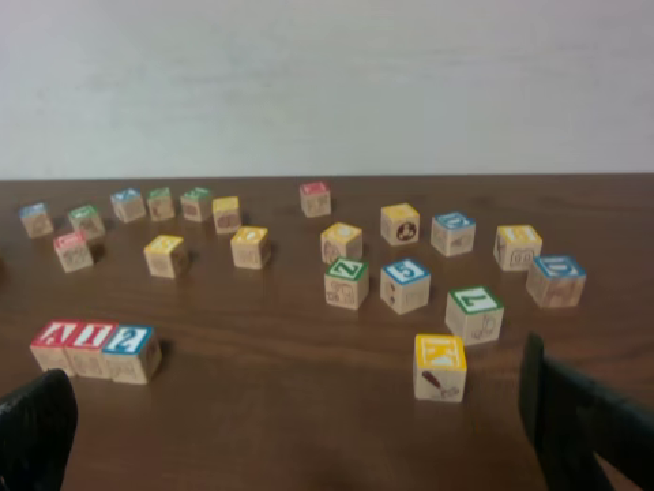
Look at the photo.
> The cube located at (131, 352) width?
0.043 m.
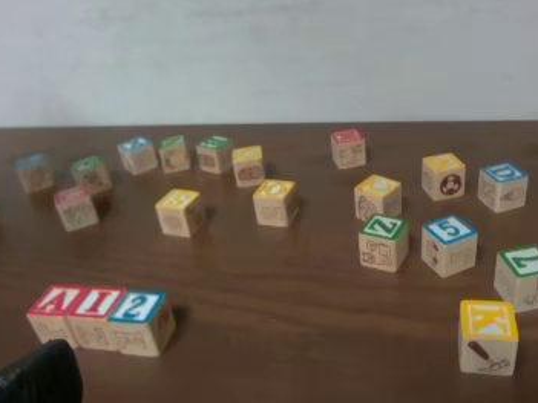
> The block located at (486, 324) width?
0.032 m.
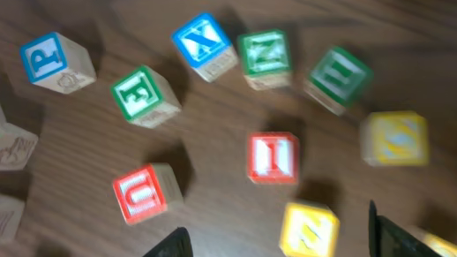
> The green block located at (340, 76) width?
0.033 m.
